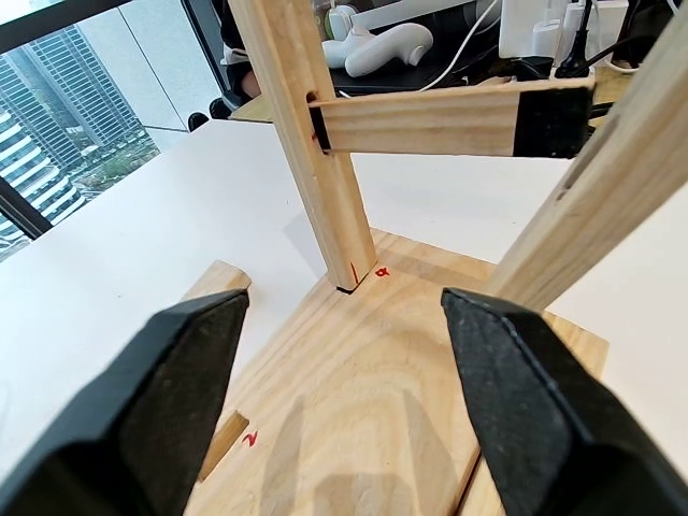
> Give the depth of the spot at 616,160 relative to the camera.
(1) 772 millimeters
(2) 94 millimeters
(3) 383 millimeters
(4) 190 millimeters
(2) 94 millimeters
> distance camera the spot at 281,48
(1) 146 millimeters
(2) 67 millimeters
(1) 146 millimeters
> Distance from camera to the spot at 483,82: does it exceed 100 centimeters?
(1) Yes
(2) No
(2) No
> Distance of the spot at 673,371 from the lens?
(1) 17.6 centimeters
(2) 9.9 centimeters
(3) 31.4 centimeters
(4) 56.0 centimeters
(1) 17.6 centimeters
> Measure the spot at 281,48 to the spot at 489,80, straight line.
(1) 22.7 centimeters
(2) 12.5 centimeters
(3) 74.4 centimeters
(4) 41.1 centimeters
(4) 41.1 centimeters
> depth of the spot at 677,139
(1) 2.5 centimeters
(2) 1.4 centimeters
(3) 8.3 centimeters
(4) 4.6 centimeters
(3) 8.3 centimeters
